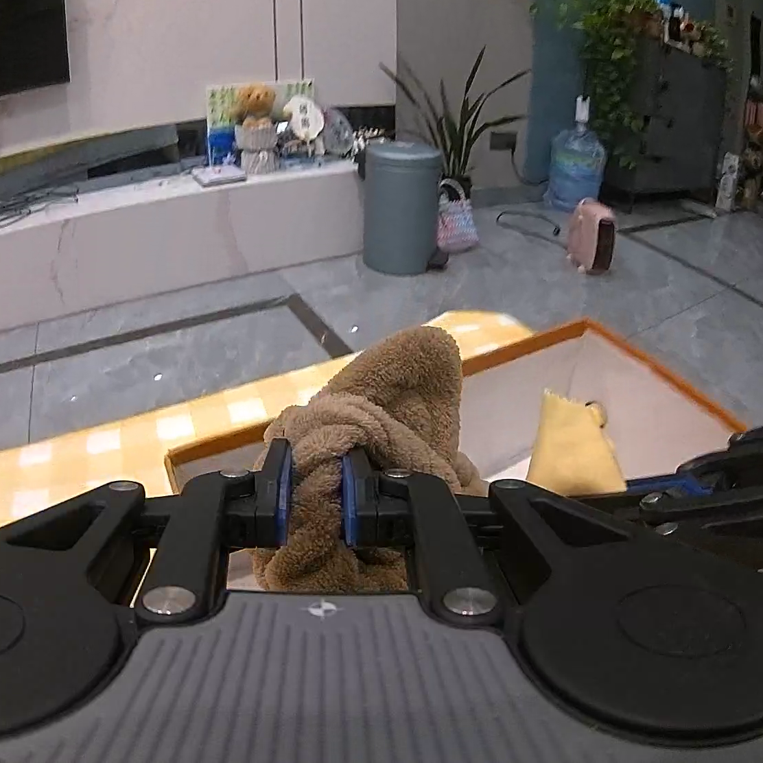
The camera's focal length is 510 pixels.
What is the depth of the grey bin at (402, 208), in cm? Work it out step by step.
Physical span ~ 23.4 cm
Opposite edges: (363, 205), (438, 211)
Apparent span = sqrt((438 - 363)**2 + (211 - 205)**2) = 75 px
Distance from the camera = focal length * physical span / apparent span = 510 * 23.4 / 75 = 159.1 cm
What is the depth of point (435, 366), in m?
0.17
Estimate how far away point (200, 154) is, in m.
1.63
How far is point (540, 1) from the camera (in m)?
1.77
